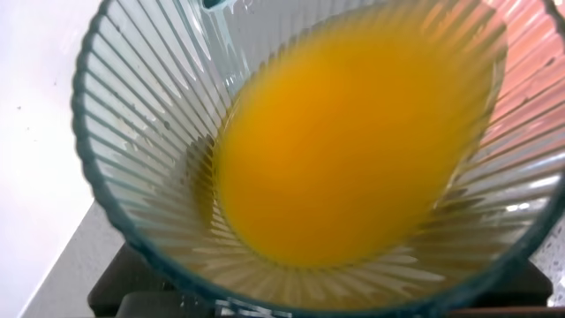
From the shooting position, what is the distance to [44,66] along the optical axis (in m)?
0.33

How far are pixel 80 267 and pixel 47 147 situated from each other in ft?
0.88

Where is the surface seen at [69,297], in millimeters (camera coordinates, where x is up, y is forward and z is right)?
(-275, 558, -411)

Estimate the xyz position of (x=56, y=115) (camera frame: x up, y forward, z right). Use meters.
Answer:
(0.057, 0.377, -0.294)

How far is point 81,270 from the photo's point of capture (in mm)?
540

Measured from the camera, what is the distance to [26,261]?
0.56 m

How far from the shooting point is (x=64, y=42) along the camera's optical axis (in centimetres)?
32.1

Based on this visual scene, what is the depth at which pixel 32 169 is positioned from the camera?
0.42 m

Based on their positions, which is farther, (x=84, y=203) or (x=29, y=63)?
(x=84, y=203)

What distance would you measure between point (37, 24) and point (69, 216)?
1.218 ft

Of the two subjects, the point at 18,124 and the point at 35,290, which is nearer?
the point at 18,124

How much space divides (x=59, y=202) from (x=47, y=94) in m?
0.23

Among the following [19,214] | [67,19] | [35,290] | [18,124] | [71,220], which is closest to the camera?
[67,19]

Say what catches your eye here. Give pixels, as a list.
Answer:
- liquid [343, 151]

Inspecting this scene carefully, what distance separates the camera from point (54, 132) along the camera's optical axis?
0.39 metres

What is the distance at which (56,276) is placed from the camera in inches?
23.78

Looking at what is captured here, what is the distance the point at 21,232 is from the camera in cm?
49.8

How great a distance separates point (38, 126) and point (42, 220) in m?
0.22
